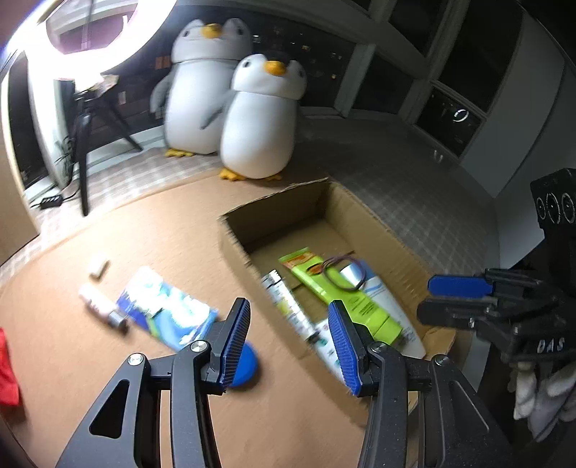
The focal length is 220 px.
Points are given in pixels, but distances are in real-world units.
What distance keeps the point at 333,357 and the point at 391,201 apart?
36.9cm

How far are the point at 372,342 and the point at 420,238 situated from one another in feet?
1.270

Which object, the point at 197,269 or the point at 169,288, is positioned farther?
the point at 197,269

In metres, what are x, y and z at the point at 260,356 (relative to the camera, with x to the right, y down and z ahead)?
(-0.029, 0.112, 0.202)

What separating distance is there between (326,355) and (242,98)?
0.327 m

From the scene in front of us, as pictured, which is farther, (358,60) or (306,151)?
(358,60)

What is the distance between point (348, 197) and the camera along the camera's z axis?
0.288m

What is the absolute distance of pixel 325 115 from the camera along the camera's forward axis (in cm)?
70.6

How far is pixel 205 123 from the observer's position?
0.282 metres

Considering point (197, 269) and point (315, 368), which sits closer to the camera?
point (315, 368)

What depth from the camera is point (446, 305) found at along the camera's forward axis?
0.108m

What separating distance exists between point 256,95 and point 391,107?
1.125 m

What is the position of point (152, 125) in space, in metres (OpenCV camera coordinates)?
(-0.310, -0.272, 0.376)

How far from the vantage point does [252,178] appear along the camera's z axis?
0.351 meters

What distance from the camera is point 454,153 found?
98.7 cm

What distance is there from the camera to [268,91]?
0.800 ft

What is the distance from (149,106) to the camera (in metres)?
0.329
